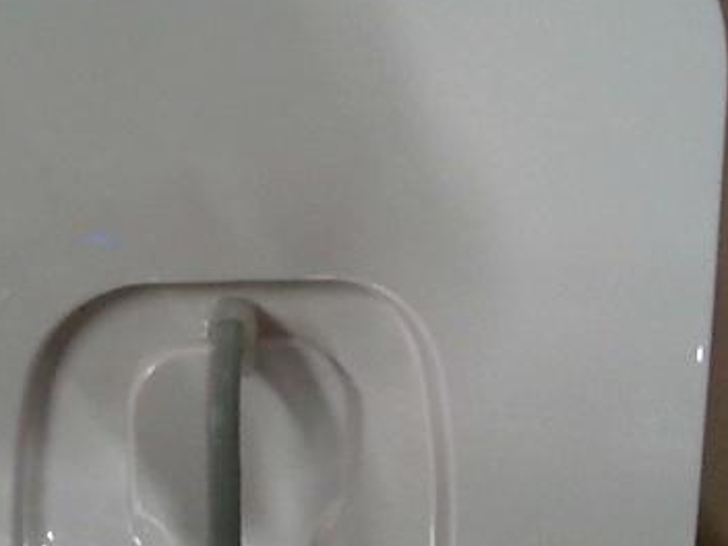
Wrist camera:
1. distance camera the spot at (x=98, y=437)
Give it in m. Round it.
about 0.17 m
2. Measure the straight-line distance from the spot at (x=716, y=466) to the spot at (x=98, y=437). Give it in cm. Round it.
about 38 cm
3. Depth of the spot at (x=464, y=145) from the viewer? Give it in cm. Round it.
about 18 cm
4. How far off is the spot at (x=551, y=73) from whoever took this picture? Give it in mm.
about 182 mm
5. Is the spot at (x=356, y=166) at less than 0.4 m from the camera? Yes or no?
yes
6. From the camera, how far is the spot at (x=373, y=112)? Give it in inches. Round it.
about 7 in
